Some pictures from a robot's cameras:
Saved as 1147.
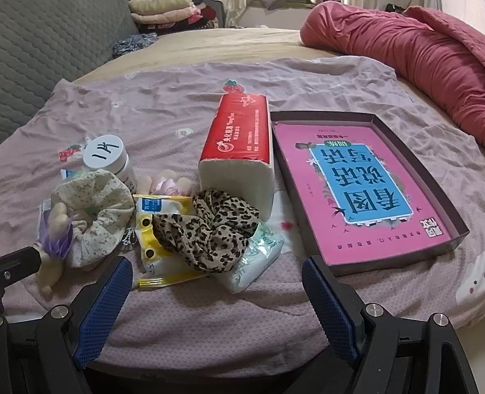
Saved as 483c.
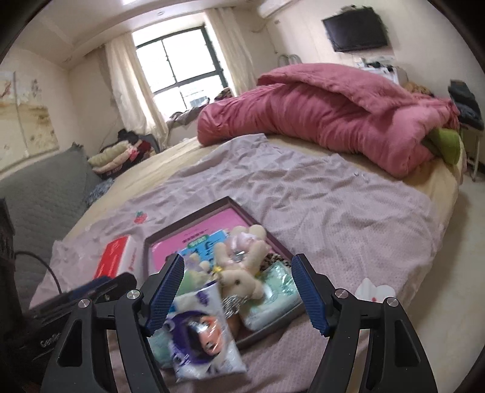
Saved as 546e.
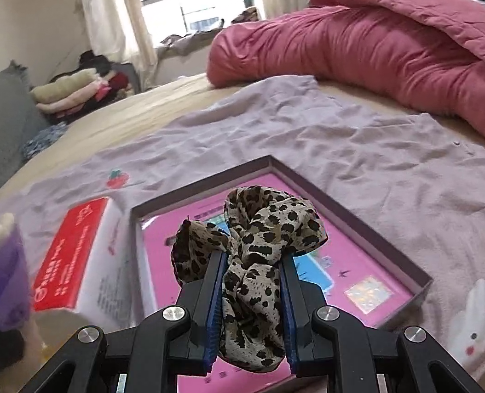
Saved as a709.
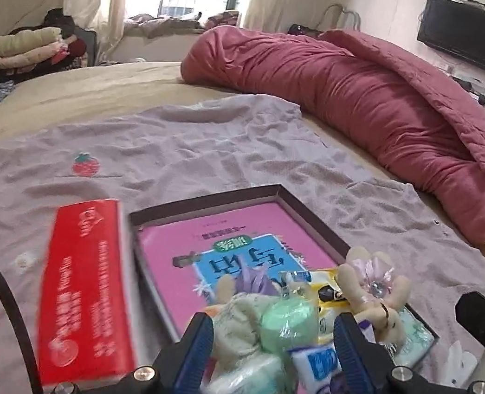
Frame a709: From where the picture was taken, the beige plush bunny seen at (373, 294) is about 0.21 meters away.
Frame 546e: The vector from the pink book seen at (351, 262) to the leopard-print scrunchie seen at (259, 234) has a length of 0.18 meters.
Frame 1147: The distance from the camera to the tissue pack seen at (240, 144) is 0.26 meters.
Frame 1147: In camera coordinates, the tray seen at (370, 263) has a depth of 0.22 meters.
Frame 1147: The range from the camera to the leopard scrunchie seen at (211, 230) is 0.23 meters.
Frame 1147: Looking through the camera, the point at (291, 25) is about 2.48 meters away.
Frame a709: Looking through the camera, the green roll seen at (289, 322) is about 0.18 meters away.
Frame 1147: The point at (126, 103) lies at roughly 0.57 meters from the camera.
